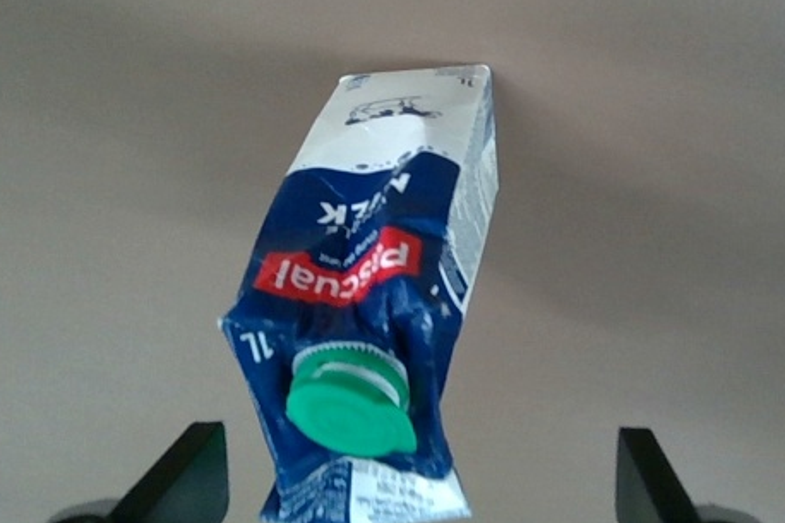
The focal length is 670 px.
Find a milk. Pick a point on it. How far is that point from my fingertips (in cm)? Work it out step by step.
Where the fingertips would meet: pixel (428, 443), depth ~ 16.4 cm
Milk: pixel (374, 336), depth ~ 16.8 cm
Forward = object depth - fingertip depth = 16.8 - 16.4 = 0.4 cm
Right of the fingertips ~ -1.4 cm
Down from the fingertips ~ -2.5 cm
Distance = sqrt(forward**2 + right**2 + down**2) = sqrt(0.4**2 + (-1.4)**2 + (-2.5)**2) = 2.9 cm
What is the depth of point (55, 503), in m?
0.52
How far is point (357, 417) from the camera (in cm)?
16.4
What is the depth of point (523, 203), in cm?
35.7
